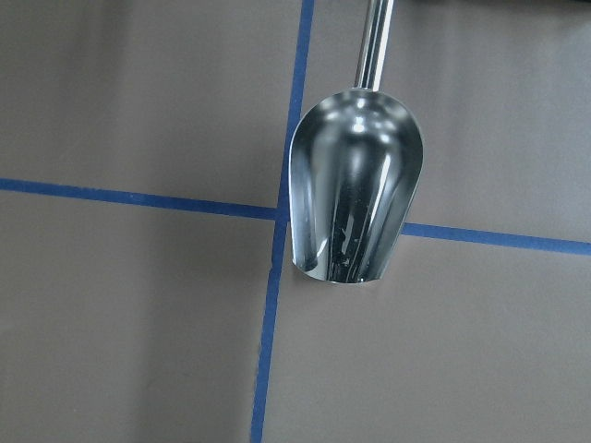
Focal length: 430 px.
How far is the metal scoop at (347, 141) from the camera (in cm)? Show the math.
Real size ≈ 9.4 cm
Endpoints: (292, 141), (421, 141)
Apparent size = 421 - 292 = 129 px
Distance from the camera = focal length × real size / apparent size = 430 × 9.4 / 129 = 31.3 cm
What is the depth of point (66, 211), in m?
0.36
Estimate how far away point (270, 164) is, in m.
0.35
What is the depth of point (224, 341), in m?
0.35
